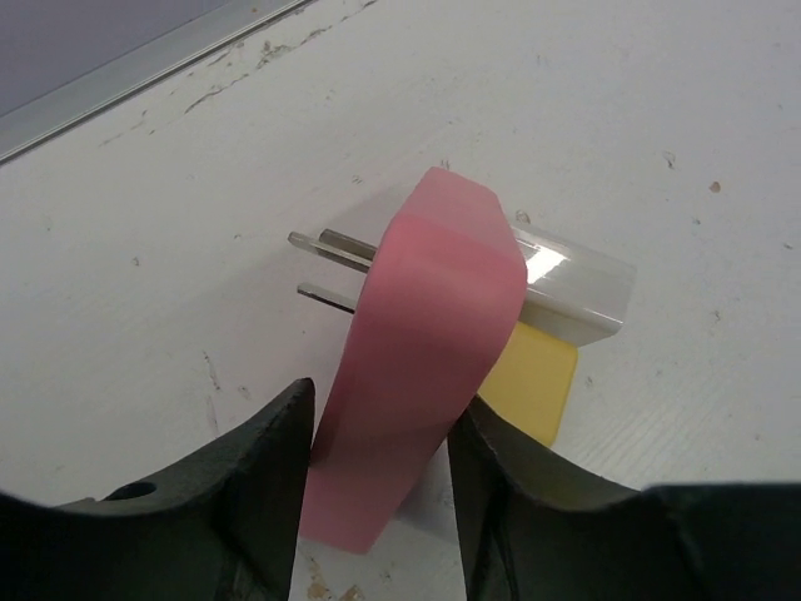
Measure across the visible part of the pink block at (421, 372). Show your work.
Physical span ≈ 3.0 cm
Endpoints: (345, 342), (474, 393)
Span in pixels = √((474 − 345)² + (393 − 342)²) = 139 px
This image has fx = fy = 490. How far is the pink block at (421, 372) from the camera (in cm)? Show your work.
Distance from the camera = focal length × physical span / span in pixels = 490 × 3.0 / 139 = 10.6 cm
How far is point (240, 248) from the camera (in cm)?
21.7
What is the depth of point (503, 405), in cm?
16.2
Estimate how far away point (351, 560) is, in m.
0.191
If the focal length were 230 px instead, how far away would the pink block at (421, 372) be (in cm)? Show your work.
Distance from the camera = focal length × physical span / span in pixels = 230 × 3.0 / 139 = 5.0 cm
